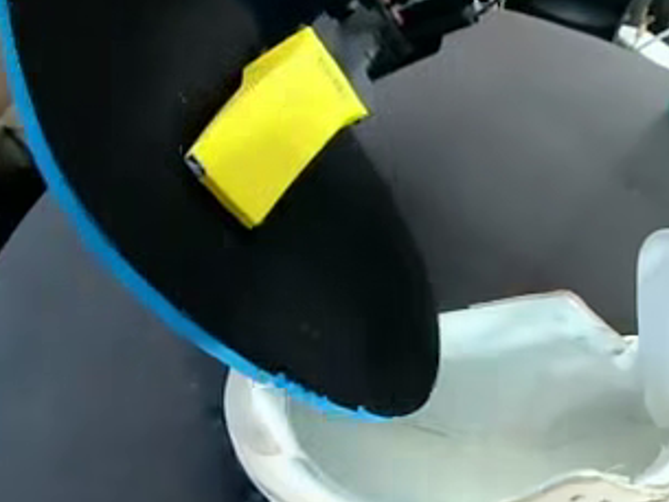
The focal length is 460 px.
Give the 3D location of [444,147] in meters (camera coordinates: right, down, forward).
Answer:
(0.092, -0.094, 0.400)

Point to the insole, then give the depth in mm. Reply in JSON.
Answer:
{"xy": [200, 112], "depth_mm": 94}

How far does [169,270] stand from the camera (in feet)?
0.248

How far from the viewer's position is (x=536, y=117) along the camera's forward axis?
0.449 meters

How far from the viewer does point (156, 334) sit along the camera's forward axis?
11.11 inches

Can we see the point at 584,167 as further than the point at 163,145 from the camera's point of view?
Yes

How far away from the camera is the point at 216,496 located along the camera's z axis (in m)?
0.213

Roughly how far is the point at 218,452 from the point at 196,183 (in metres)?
0.187

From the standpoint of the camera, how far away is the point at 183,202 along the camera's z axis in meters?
0.084

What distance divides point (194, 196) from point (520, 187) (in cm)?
33.4

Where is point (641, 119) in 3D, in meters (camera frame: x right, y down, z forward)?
(0.363, -0.191, 0.478)

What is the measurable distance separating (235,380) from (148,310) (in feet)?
0.578

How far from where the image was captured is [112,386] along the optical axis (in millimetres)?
259

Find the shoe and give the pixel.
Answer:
(531,441)

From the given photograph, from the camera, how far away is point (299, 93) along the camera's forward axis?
0.320 feet

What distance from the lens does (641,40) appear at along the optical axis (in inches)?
58.15

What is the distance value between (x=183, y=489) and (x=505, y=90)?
489 mm

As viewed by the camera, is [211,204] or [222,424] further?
[222,424]

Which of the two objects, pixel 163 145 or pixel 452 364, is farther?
pixel 452 364
